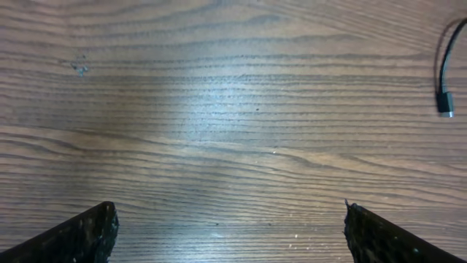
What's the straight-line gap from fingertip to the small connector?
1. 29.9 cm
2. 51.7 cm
1. 29.9 cm
